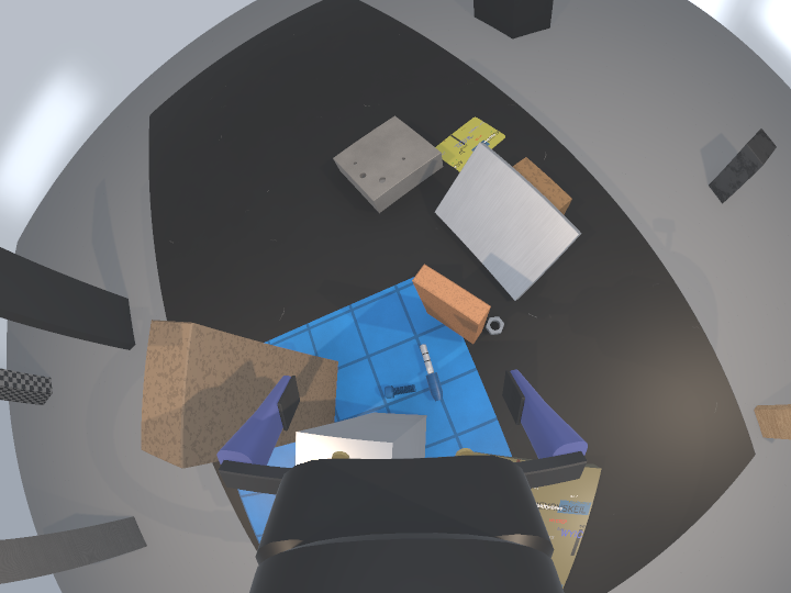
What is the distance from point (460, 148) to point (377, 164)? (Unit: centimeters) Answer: 10.8 cm
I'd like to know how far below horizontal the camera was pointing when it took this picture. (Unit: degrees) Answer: 71°
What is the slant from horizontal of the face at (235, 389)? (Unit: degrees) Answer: 90°
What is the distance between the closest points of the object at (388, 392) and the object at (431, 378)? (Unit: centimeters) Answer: 1.3 cm
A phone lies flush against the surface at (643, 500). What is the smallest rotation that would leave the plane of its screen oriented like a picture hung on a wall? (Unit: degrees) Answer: 90°
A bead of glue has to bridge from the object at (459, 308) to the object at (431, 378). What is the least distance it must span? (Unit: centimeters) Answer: 2.7 cm
